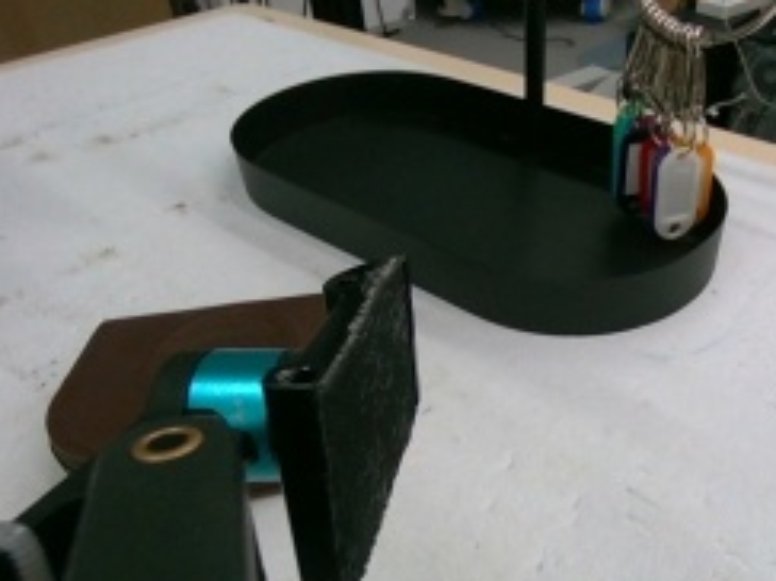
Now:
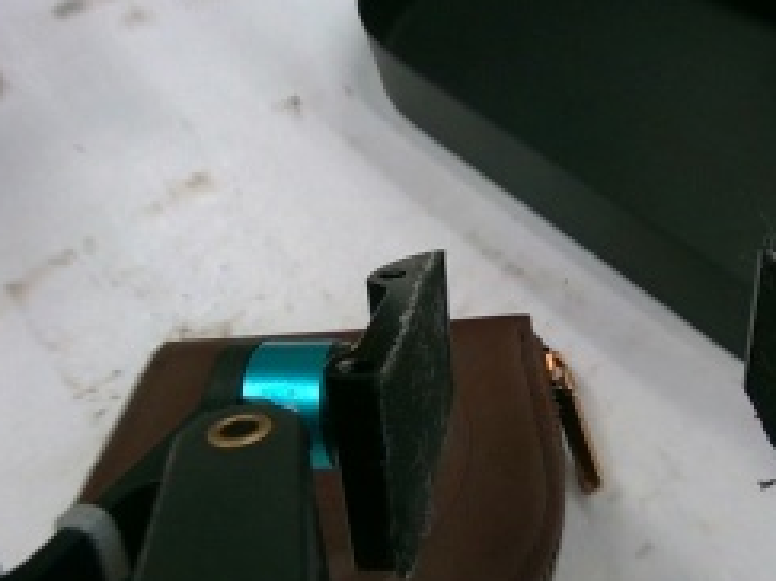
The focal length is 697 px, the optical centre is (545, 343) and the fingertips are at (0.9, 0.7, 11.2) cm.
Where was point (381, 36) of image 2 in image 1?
[252, 159]
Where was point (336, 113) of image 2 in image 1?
[213, 211]
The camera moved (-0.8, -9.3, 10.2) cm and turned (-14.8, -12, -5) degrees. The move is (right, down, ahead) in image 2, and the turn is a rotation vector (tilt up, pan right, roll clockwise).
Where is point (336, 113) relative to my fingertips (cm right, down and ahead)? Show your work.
Same point in image 1: (213, 211)
Lens distortion: small
Corrected for the turn = (213, 211) rotated by (14.8, 12, 5) degrees = (378, 4)
Disparity in y = 4 - 113 = -109 px
Pixels from centre = 4 - 343 = -339 px
Depth = (focal length * move down - pixels from centre * move ahead) / disparity = (697 * (-9.3) - (-339) * 10.2) / (-109) = (-6482.1 - (-3457.8)) / (-109) = -3024.3 / (-109) = 27.7 cm
Right of the camera = (x - centre x) * depth / focal length = (336 - 545) * 27.7 / 697 = -8.3 cm
Down from the camera = (y - centre y) * depth / focal length = (113 - 343) * 27.7 / 697 = -9.1 cm
From the fingertips = (right, down, depth) - fingertips = (-8.3, -9.1, 27.7) - (0.9, 0.7, 11.2) = (-9.2, -9.8, 16.5) cm
Between the fingers? no
